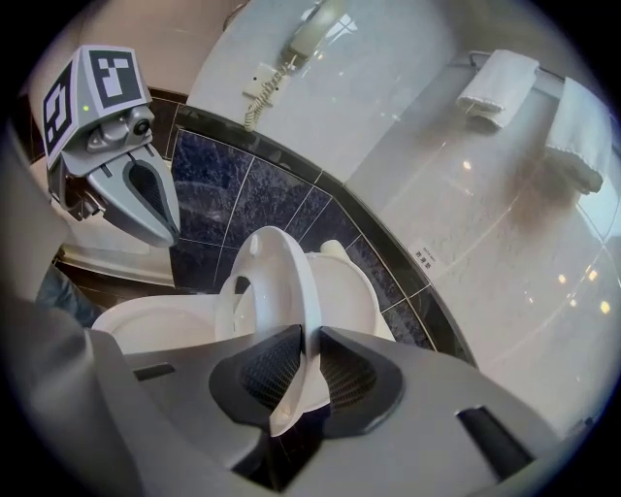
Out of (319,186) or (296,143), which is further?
(319,186)

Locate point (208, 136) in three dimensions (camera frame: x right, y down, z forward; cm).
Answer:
(-27.8, -31.4, 28.2)

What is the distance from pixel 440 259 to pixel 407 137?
15.46 inches

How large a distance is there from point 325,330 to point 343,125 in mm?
541

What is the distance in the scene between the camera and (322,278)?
0.937 feet

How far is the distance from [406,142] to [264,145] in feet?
1.431

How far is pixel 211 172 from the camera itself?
1.182 ft

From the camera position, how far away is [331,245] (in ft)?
1.496

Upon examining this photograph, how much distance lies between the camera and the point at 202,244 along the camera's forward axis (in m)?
0.543

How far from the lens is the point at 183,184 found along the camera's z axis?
34.9 centimetres

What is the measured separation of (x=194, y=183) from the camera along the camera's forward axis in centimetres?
36.3

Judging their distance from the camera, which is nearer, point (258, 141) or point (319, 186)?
point (258, 141)

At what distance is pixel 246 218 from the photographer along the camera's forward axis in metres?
0.536

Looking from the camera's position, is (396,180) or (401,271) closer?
(401,271)

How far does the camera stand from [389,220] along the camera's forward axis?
0.384 metres

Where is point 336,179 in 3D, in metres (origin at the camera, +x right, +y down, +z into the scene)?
(0.094, -0.284, 0.521)

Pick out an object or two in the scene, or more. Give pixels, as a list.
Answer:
- white toilet seat (263,282)

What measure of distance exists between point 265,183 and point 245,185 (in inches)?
2.56
